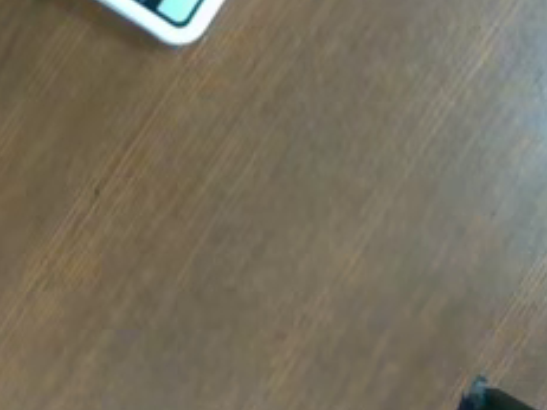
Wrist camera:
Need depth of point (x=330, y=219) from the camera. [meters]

0.335

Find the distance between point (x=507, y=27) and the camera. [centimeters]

34.7

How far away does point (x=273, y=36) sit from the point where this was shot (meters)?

0.332

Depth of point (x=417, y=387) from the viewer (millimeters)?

341

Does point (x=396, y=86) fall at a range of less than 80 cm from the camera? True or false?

True.

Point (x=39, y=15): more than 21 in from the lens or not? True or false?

False.

